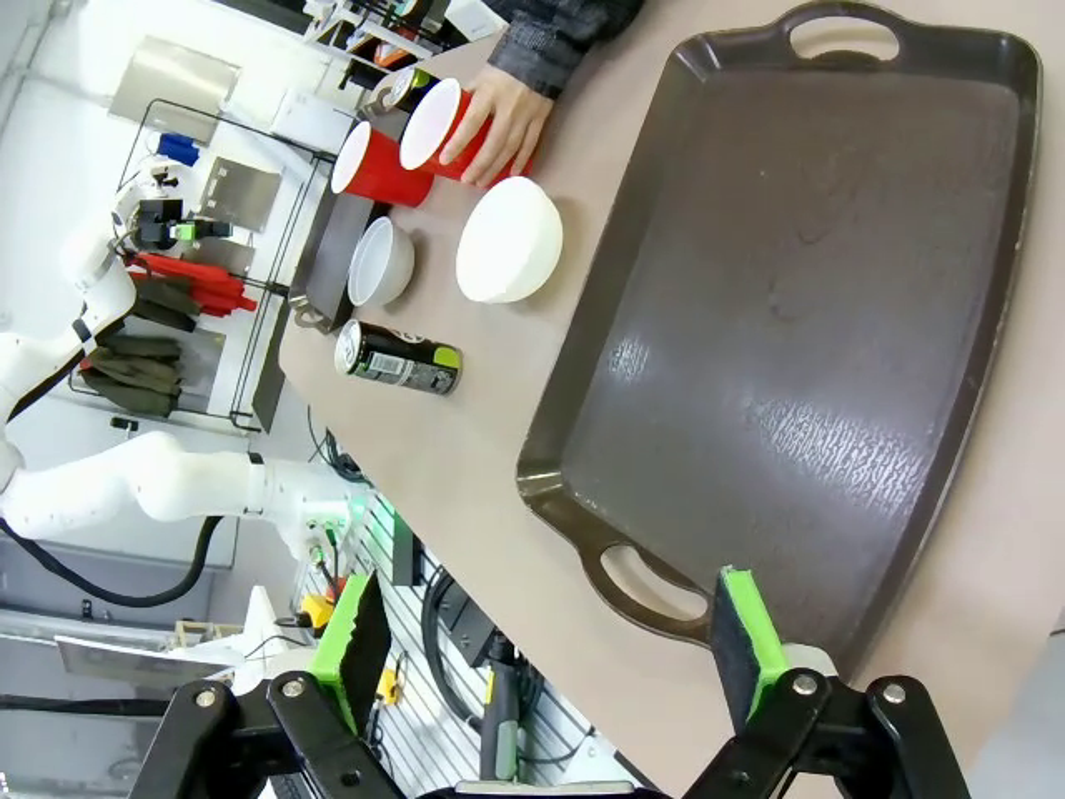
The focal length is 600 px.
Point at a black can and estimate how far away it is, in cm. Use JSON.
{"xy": [371, 353], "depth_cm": 52.5}
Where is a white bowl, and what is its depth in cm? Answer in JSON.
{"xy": [511, 237], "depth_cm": 47.8}
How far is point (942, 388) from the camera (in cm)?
25.7
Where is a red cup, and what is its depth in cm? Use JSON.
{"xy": [368, 170], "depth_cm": 66.6}
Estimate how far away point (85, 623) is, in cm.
362.3
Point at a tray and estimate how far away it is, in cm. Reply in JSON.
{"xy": [759, 400], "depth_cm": 34.0}
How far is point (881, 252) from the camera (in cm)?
29.1
